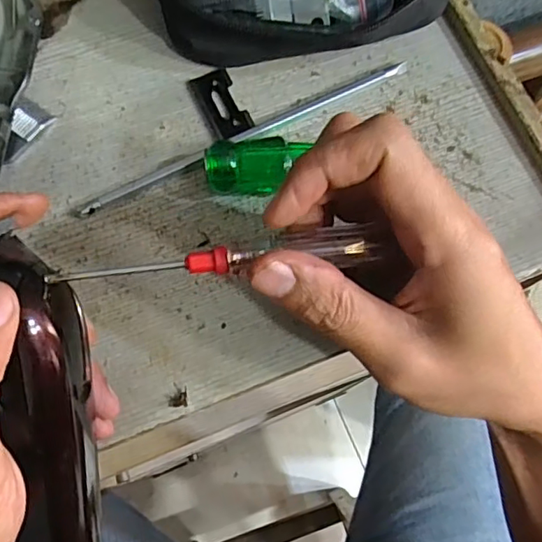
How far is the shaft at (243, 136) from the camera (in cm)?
28.9
